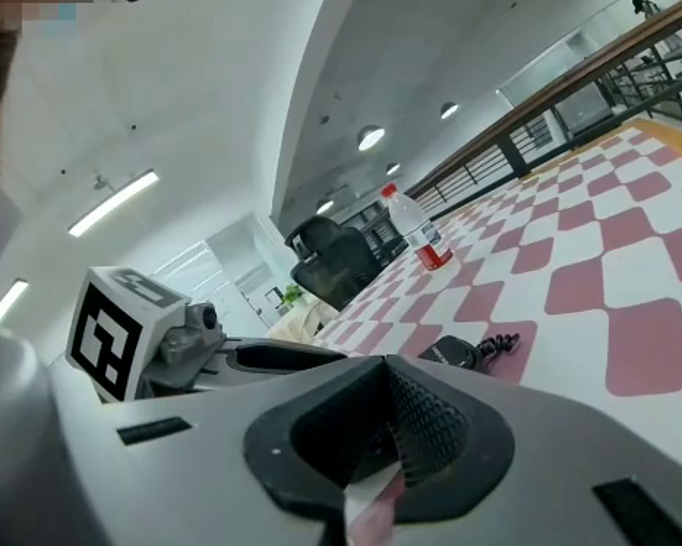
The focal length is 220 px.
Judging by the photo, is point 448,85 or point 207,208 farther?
point 448,85

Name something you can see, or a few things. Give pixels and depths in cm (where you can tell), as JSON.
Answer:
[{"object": "short curly cord stub", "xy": [507, 346]}, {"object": "handset", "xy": [455, 352], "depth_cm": 16.4}]

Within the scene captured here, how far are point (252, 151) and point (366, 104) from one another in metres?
2.397

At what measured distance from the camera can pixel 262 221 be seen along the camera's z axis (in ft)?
11.815

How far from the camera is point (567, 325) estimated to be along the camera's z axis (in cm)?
13.7

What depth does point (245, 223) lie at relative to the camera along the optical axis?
3.680 metres

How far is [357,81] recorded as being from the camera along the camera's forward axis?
290.0cm

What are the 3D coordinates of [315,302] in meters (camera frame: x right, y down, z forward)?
(-0.193, 0.219, 1.673)

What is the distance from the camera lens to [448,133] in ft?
15.927

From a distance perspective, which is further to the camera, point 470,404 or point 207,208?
point 207,208

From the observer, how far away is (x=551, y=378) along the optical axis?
119mm

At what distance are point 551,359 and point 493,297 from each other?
0.452 feet

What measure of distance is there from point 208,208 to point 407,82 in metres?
4.276

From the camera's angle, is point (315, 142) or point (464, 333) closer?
point (464, 333)

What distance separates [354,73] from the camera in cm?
272.6

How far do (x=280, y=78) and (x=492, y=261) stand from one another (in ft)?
6.829

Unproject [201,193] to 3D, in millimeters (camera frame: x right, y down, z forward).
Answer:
(-2254, -1178, 3188)

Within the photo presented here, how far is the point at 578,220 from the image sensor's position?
0.690ft
